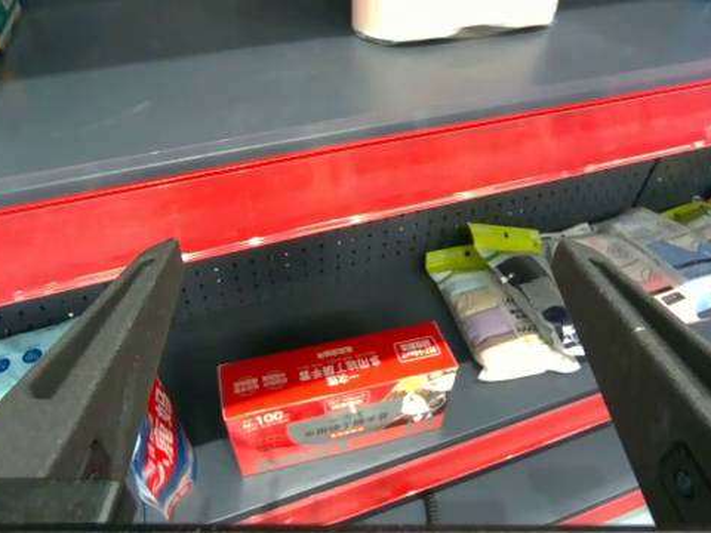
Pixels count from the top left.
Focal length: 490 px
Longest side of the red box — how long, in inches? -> 9.3 inches
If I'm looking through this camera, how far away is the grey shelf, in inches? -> 9.0 inches
